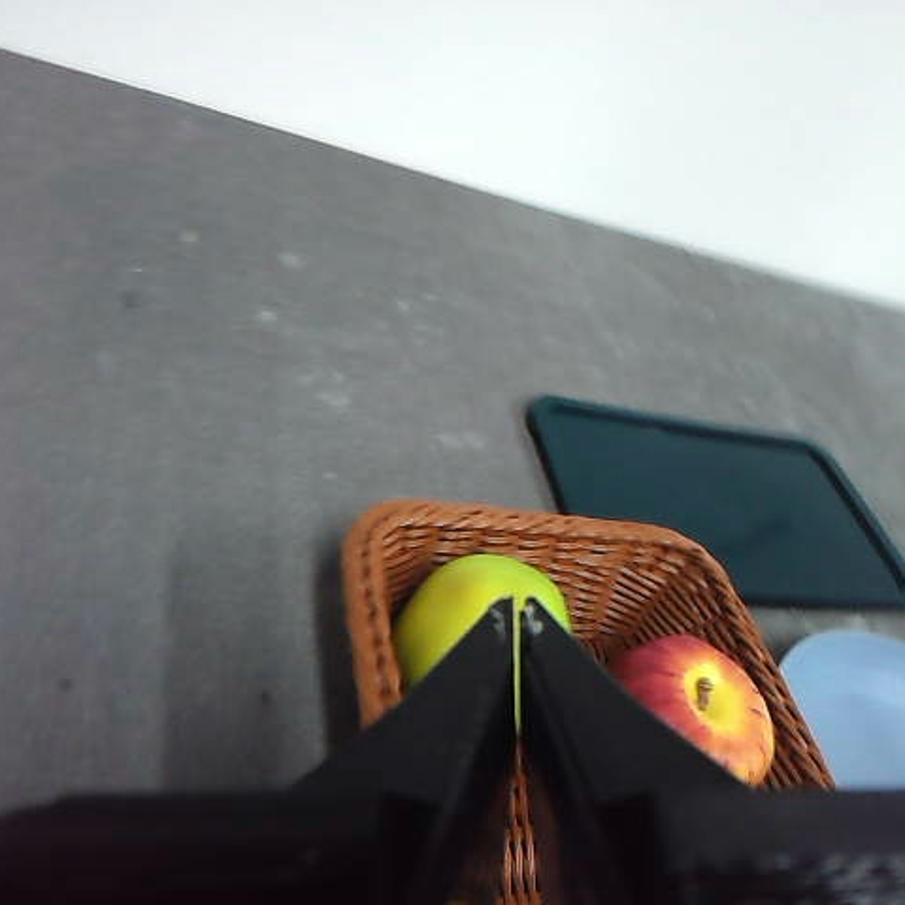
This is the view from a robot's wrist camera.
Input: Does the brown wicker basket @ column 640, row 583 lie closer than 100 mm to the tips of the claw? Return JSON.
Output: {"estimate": false}
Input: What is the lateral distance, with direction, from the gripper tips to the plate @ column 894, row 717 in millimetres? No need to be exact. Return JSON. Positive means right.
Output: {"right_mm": 218}
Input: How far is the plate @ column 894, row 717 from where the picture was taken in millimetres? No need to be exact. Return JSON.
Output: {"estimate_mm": 499}
